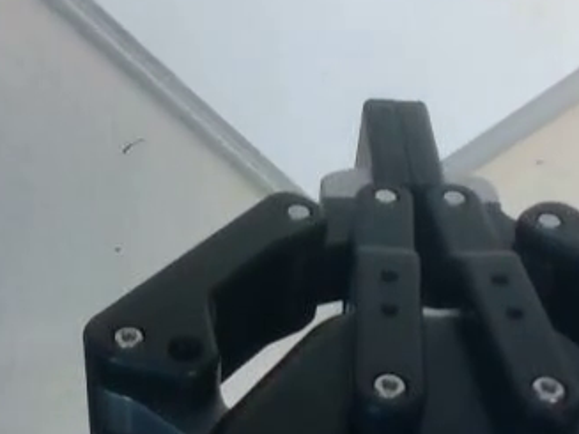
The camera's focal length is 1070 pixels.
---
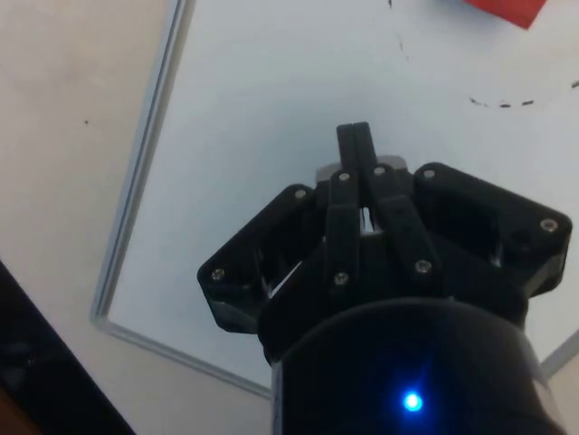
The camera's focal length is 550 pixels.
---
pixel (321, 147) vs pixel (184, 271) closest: Pixel (321, 147).
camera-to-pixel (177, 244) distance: 47.5 centimeters.
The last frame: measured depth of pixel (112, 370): 60.2 centimeters.
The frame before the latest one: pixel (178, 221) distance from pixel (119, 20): 13.5 centimeters.
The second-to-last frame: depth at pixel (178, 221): 62.9 centimeters.
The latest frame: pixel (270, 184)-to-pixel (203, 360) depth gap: 13.3 centimeters.
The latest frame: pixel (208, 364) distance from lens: 55.7 centimeters.
